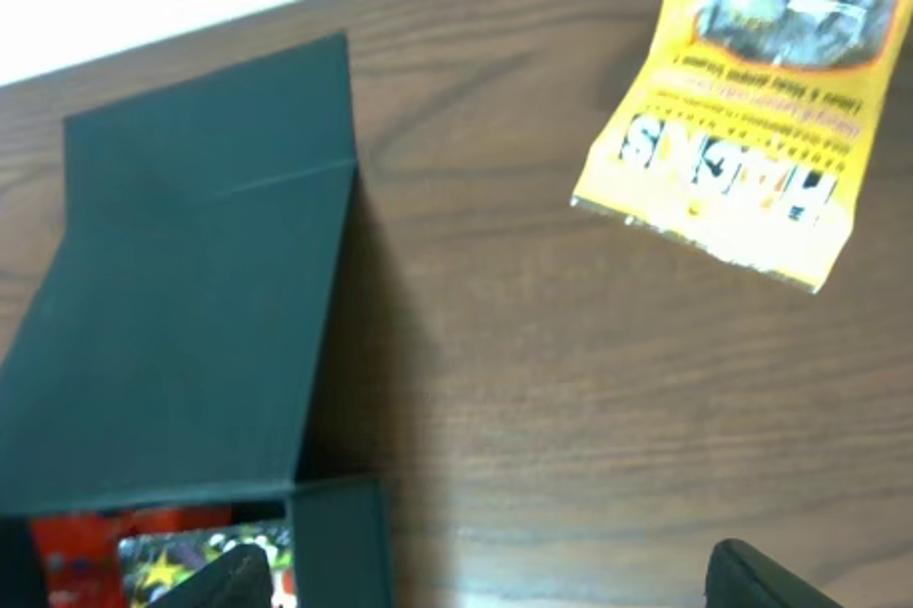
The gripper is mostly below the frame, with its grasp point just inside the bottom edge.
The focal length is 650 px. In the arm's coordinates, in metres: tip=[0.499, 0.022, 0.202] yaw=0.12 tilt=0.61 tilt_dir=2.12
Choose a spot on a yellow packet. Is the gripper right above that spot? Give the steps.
Yellow packet: pixel (732, 148)
Going straight down, the gripper lands at: (612, 485)
Error right in the image ≈ 0.056 m
Error up in the image ≈ 0.143 m
Image right, in the arm's axes = (cos(yaw), sin(yaw)) = (cos(0.12), sin(0.12)) = (0.993, 0.120)
Image up, in the arm's axes = (-sin(yaw), cos(yaw)) = (-0.120, 0.993)
Move = error right × image right + error up × image up = 0.056 × (0.993, 0.120) + 0.143 × (-0.120, 0.993) = (0.038, 0.149) m
New position = tip + move = (0.499, 0.022) + (0.038, 0.149) = (0.537, 0.171) m
Length of the move = √(0.038² + 0.149²) = 0.154 m
Lined up (within 0.02 m)? 0.154 ≥ 0.02, so no
